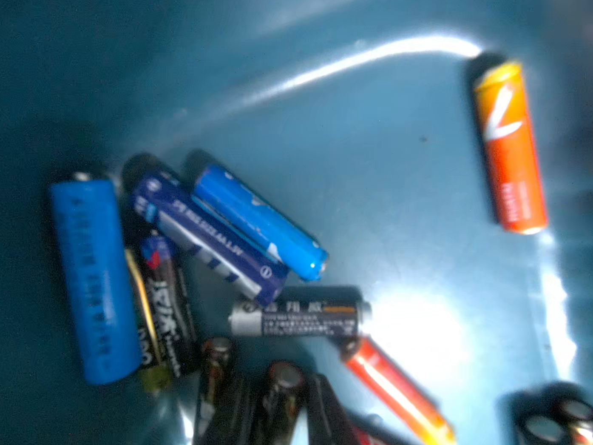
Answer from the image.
As far as I can tell, the spot at (x=592, y=35) is 0.070m from the camera.
As far as I can tell, the spot at (x=362, y=223) is 0.090m from the camera.
As far as I can tell, the spot at (x=365, y=203) is 0.089m from the camera.
As far as I can tell, the spot at (x=324, y=381) is 0.088m from the camera.
As far as I can tell, the spot at (x=470, y=235) is 0.091m from the camera.
As far as I can tell, the spot at (x=284, y=138) is 0.086m from the camera.
Looking through the camera, the spot at (x=482, y=276) is about 0.093m away.
From the spot at (x=365, y=203) to the spot at (x=362, y=223) it is 0.006m.
